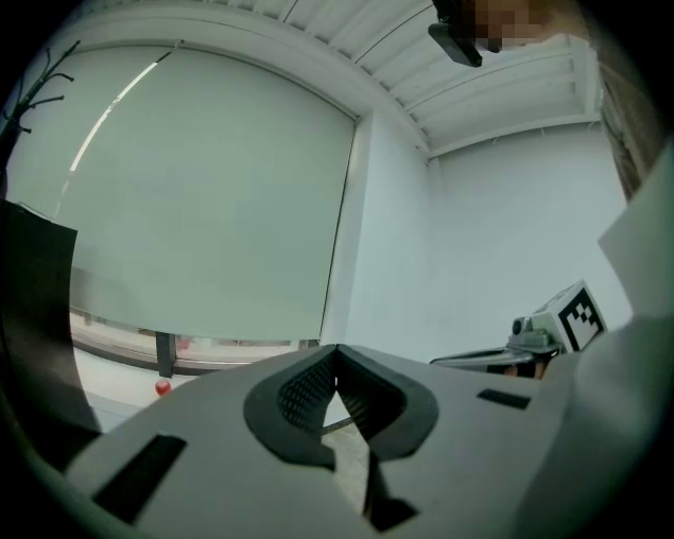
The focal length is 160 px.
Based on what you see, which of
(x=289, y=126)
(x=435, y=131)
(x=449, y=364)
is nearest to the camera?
(x=449, y=364)

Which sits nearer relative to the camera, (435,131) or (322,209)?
(322,209)

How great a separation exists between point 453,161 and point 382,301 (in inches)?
71.97

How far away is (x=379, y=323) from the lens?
1.032 meters

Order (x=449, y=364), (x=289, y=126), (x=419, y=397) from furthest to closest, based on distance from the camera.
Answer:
(x=289, y=126) → (x=449, y=364) → (x=419, y=397)

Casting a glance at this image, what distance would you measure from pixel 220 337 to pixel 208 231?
52.7cm

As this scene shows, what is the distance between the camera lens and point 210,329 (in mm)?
643

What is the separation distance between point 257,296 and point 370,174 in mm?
1047

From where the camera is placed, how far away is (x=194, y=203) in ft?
1.934

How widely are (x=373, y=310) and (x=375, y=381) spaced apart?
3.186ft

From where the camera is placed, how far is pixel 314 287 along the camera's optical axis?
989 mm

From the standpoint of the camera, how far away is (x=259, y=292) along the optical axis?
0.796 meters

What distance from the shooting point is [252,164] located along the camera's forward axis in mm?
737

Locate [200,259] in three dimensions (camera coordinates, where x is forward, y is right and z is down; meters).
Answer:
(0.622, -0.645, -0.046)

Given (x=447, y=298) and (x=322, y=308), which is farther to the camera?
(x=447, y=298)

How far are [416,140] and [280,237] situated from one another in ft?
5.960

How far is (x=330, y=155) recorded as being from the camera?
1039mm

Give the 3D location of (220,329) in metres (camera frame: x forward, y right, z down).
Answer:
(0.671, -0.581, 0.301)

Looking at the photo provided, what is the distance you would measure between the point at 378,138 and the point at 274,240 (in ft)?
3.776

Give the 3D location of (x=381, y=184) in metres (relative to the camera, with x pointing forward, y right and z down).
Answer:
(1.056, 0.322, -0.619)

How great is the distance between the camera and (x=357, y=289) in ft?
2.989

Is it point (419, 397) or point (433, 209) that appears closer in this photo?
point (419, 397)

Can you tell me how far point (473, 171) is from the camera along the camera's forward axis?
1227 mm
